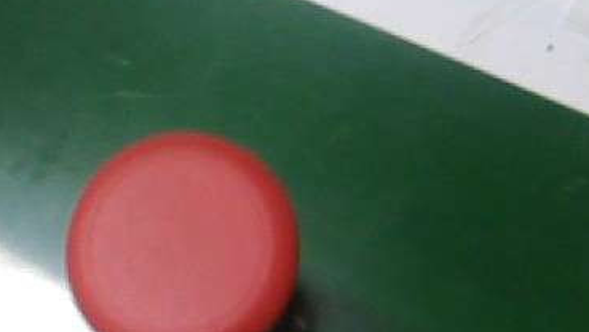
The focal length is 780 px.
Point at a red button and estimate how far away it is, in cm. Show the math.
Location: (184, 233)
Edges: (82, 200), (288, 302)
Span in pixels = sqrt((288 - 82)^2 + (302 - 200)^2) = 230 px
Physical span ≈ 3.6 cm
Depth = focal length * physical span / span in pixels = 780 * 3.6 / 230 = 12.2 cm
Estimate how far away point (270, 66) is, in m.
0.207
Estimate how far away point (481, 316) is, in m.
0.190
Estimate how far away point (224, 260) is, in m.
0.119
